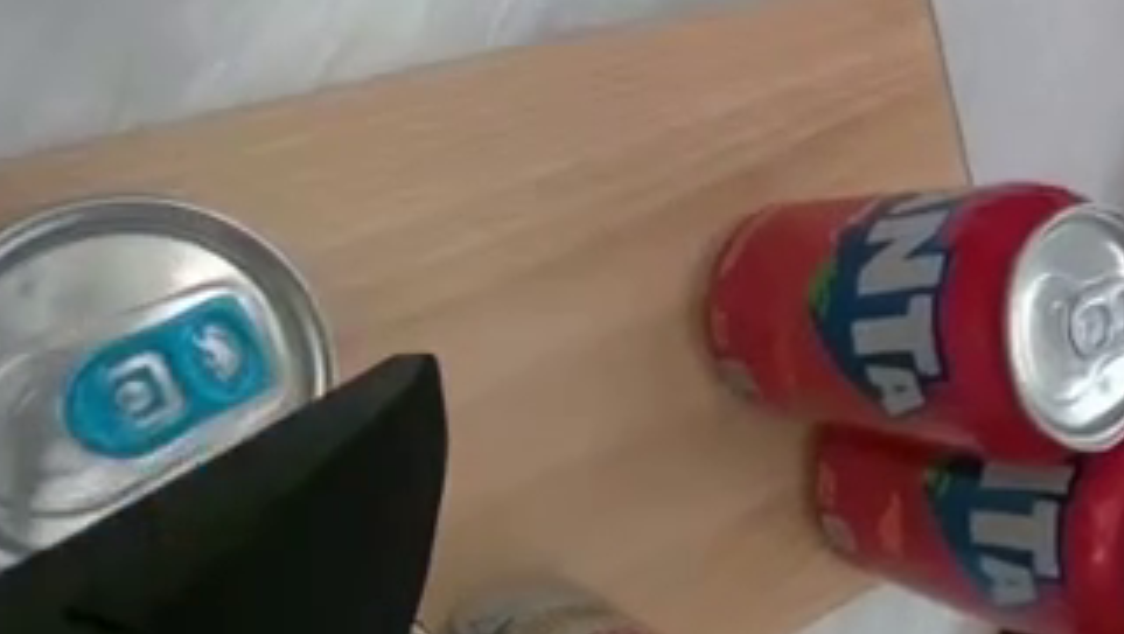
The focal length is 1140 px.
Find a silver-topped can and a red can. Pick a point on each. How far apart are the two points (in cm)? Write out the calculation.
Silver-topped can: at (117, 345), depth ≈ 14.5 cm
Red can: at (950, 317), depth ≈ 24.7 cm
Gap across the image ≈ 12.8 cm
Depth gap = 24.7 - 14.5 = 10.2 cm
Distance = √(gap across the image² + depth gap²) = √(12.8² + 10.2²) = 16.4 cm
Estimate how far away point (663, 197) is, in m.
0.332
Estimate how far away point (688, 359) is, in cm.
33.6
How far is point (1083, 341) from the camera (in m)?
0.250
